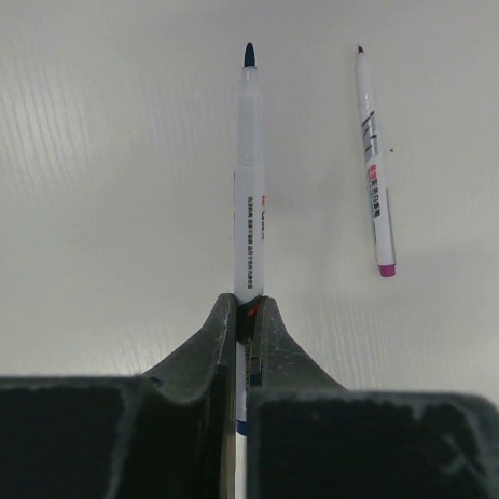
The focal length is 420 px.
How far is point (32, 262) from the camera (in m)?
0.231
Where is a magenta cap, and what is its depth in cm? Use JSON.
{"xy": [386, 271], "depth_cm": 25.9}
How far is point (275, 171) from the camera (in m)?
0.243
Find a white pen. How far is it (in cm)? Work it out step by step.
Pixel: (384, 246)
Edges: (361, 46), (387, 276)
Size in the image = sqrt((387 - 361)**2 + (276 - 46)**2) = 231 px
Real size ~ 13.6 cm
Depth = focal length * real size / size in the image = 420 * 13.6 / 231 = 24.7 cm
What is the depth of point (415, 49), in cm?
24.6
